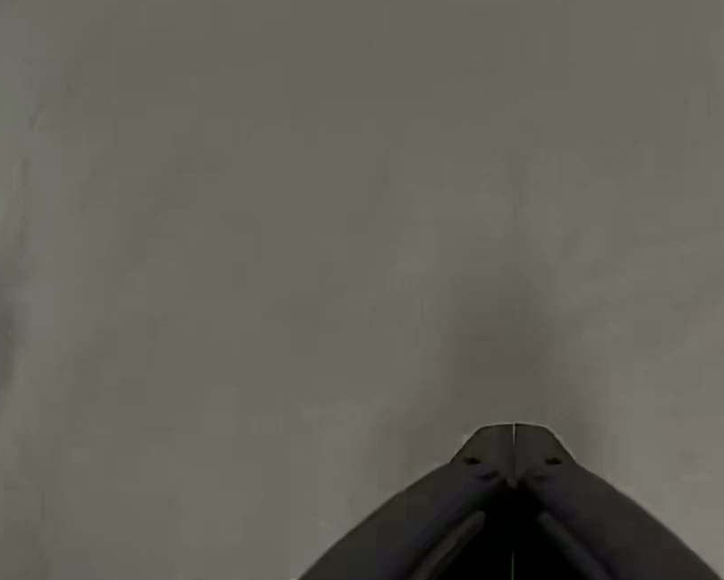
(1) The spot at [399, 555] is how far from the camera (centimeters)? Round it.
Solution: 7
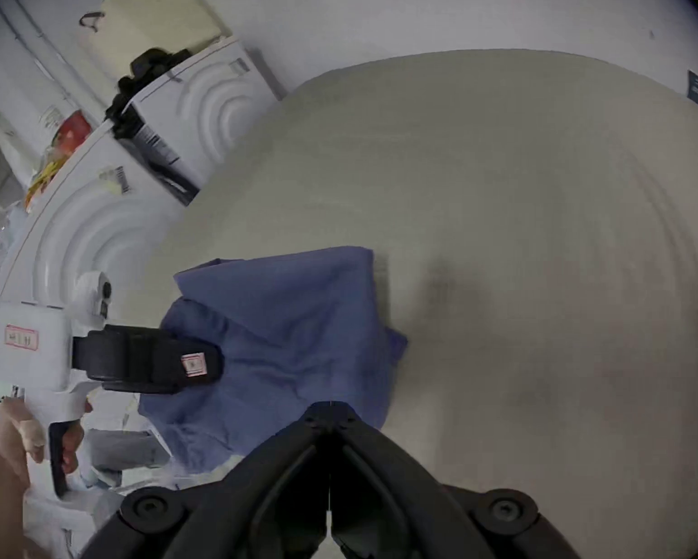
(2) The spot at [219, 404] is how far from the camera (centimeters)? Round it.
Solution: 20
